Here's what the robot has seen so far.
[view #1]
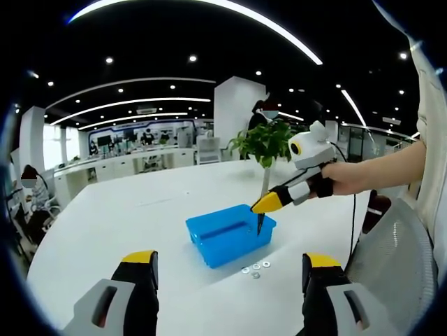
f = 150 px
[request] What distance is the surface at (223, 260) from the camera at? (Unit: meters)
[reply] 0.248
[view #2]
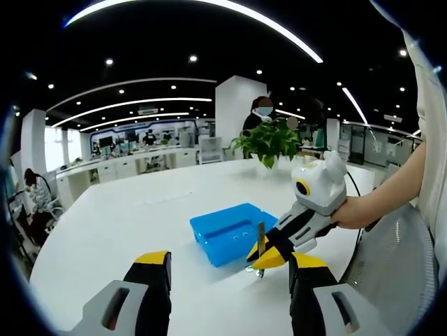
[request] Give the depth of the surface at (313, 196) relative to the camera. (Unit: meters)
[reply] 0.178
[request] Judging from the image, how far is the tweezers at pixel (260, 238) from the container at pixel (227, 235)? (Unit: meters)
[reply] 0.157
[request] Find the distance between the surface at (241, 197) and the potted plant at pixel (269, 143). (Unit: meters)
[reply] 0.299
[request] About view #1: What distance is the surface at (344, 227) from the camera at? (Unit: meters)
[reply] 0.331
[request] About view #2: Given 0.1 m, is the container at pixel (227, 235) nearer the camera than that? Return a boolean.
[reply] false
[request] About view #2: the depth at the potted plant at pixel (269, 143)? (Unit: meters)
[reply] 0.668
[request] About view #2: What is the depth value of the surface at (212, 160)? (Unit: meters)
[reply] 3.006
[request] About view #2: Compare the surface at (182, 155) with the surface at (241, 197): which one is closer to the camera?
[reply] surface at (241, 197)
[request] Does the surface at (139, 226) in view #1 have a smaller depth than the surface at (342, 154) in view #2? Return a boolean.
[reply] true
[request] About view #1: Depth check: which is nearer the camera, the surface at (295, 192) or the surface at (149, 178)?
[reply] surface at (295, 192)
